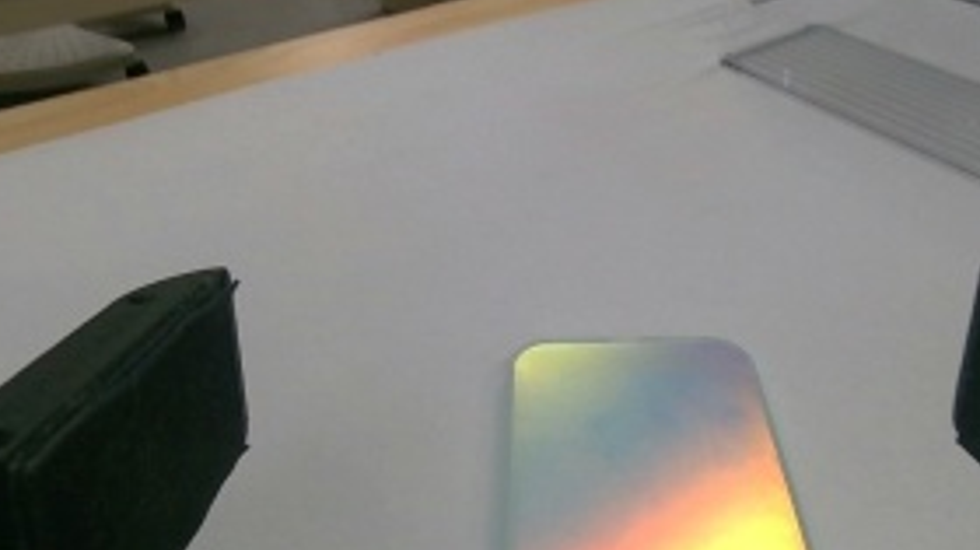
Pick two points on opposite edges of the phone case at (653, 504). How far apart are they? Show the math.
Physical span ≈ 7.4 cm
Edge pixels: (509, 504), (792, 504)
Apparent span = 792 - 509 = 283 px
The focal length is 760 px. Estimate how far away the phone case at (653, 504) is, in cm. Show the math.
Depth = focal length * physical span / apparent span = 760 * 7.4 / 283 = 19.9 cm
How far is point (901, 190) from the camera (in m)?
0.318
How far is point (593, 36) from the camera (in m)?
0.450
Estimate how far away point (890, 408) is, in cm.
22.5
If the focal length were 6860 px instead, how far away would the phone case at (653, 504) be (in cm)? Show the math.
Depth = focal length * physical span / apparent span = 6860 * 7.4 / 283 = 179.4 cm
